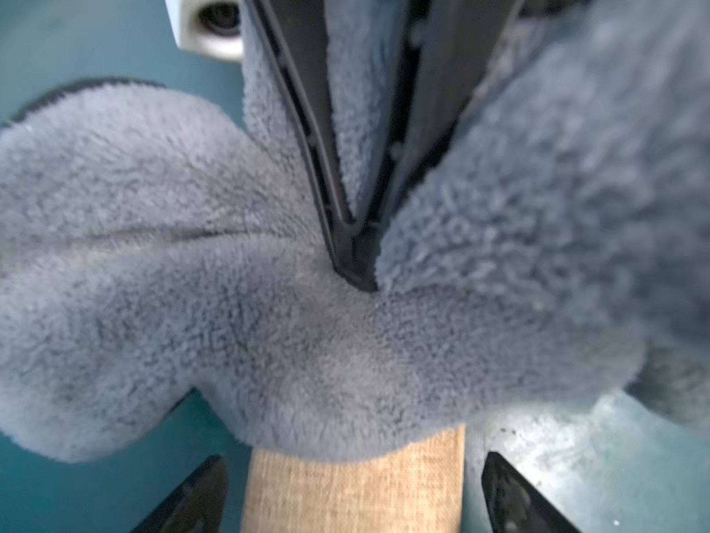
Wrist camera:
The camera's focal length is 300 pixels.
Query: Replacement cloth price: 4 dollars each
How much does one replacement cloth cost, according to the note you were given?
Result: One replacement cloth costs 4 dollars.
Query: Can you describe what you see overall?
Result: A bunched-up gray plush cloth fills most of the view, with a black V-shaped piece pressed against it from above. Below it is part of a light wood-grain object on a teal surface, with two dark tips at the bottom edge. A white object with a dark round opening is partly visible at the top.
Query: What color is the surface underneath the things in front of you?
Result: Teal, or blue-green
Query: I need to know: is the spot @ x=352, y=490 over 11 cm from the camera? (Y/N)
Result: N
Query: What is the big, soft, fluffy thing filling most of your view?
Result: A gray plush cloth, like a towel
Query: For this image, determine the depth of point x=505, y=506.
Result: 8.6 cm
